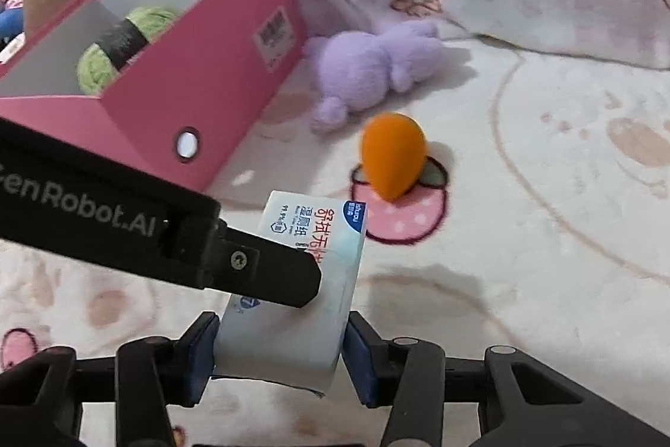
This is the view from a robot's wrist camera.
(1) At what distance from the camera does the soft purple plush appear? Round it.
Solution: Roughly 29 centimetres
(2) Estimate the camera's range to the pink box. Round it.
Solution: Roughly 29 centimetres
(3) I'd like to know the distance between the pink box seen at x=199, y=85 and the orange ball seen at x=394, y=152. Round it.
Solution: Roughly 14 centimetres
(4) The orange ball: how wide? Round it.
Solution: Roughly 4 centimetres
